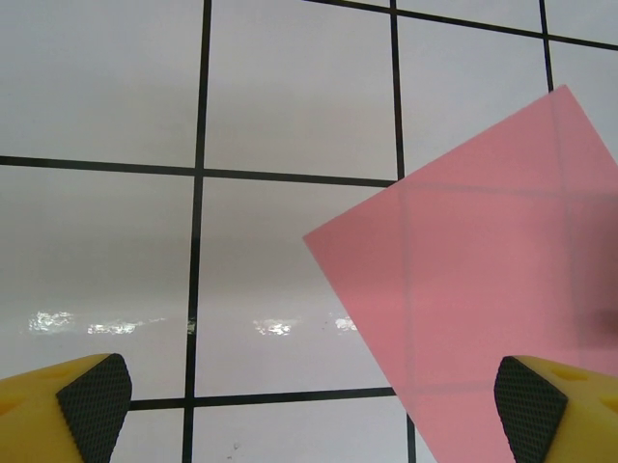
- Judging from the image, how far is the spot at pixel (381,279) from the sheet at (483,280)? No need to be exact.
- 56 millimeters
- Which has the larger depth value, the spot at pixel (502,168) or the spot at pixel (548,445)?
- the spot at pixel (502,168)
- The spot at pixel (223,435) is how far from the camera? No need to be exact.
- 159 millimeters
